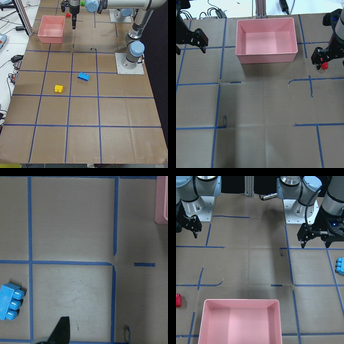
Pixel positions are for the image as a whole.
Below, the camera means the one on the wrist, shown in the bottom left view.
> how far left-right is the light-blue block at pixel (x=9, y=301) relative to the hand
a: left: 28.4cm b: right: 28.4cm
a: left: 28.4cm
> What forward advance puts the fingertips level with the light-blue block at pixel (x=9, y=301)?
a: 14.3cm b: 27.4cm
b: 27.4cm
